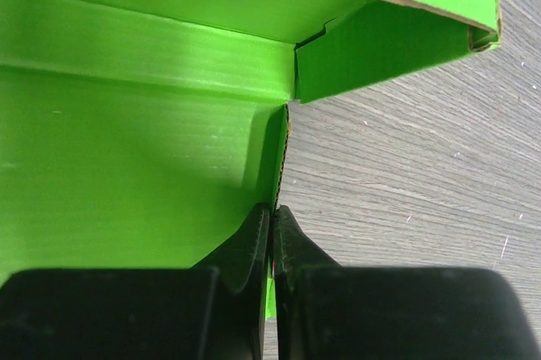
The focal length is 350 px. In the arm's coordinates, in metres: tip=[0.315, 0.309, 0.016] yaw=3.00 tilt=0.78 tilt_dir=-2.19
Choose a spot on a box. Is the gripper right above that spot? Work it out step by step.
Box: at (122, 75)
Where the gripper would land: (266, 210)
Gap right in the image ≈ -0.053 m
Gap up in the image ≈ 0.055 m
Image right, in the arm's axes = (cos(yaw), sin(yaw)) = (cos(3.00), sin(3.00)) = (-0.990, 0.141)
Image up, in the arm's axes = (-sin(yaw), cos(yaw)) = (-0.141, -0.990)
Move = gap right × image right + gap up × image up = -0.053 × (-0.990, 0.141) + 0.055 × (-0.141, -0.990) = (0.045, -0.062) m
Goal = tip + move = (0.315, 0.309) + (0.045, -0.062) = (0.360, 0.247) m
Length of the move = √(0.045² + (-0.062)²) = 0.077 m
Lined up (within 0.02 m)? 0.077 ≥ 0.02, so no
